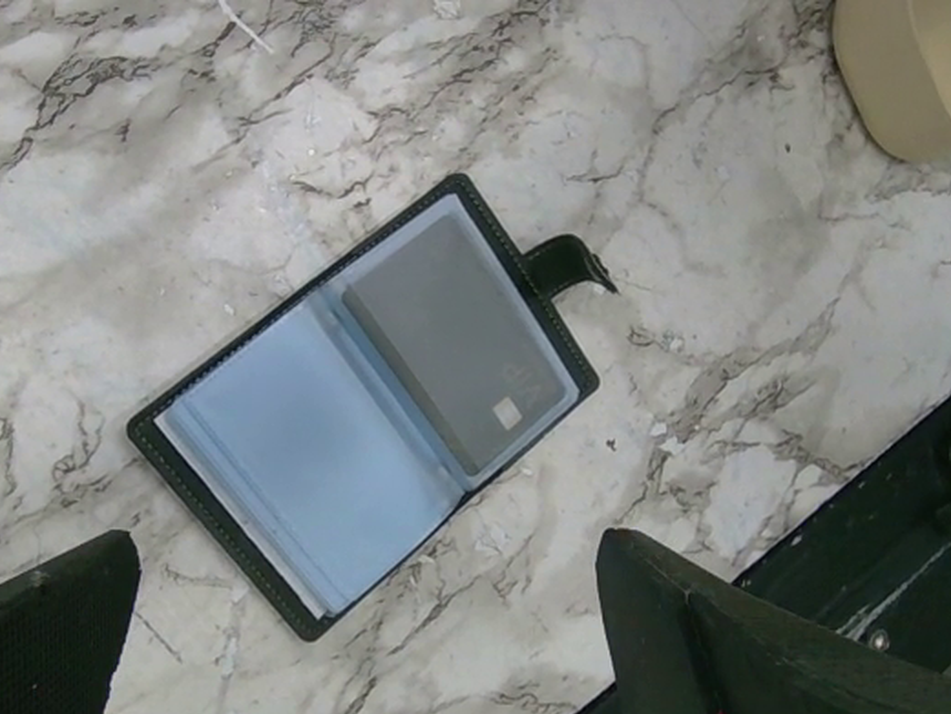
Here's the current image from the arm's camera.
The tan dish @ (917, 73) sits 34.1cm from the gripper's fingertips.
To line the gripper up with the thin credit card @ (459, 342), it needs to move 2.9cm right.
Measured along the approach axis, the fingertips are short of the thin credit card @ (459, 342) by 13.9cm.
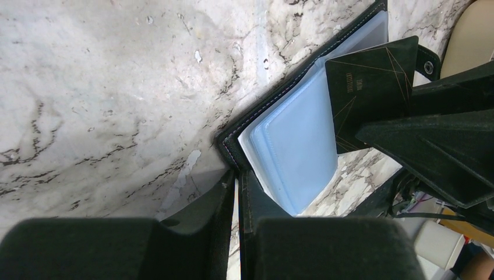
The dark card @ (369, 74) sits 10.7cm from the gripper's fingertips.
